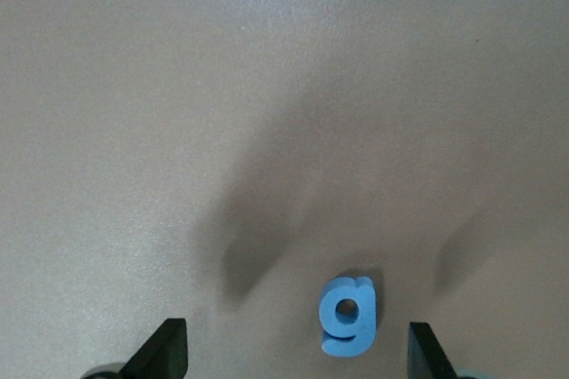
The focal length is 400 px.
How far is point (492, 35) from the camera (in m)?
0.151
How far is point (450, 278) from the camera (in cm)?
17.0
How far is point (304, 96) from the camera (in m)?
0.153
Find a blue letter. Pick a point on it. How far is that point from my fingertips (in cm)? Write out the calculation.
Where the fingertips would meet: at (297, 342), depth ≈ 16.4 cm
Blue letter: at (350, 332), depth ≈ 16.5 cm
Forward = object depth - fingertip depth = 16.5 - 16.4 = 0.1 cm
Right of the fingertips ≈ 2.2 cm
Down from the fingertips ≈ -0.4 cm
Total distance = √(forward² + right² + down²) = √(0.1² + 2.2² + (-0.4)²) = 2.2 cm
